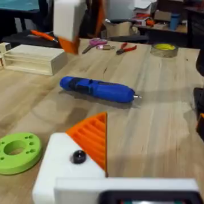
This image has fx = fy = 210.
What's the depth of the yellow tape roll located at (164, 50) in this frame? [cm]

Maybe 79.4 centimeters.

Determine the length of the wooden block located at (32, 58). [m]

0.211 meters.

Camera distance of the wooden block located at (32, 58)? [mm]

It's 661 millimeters away.

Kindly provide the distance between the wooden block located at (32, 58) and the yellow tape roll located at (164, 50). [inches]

About 19.2 inches, straight-line.

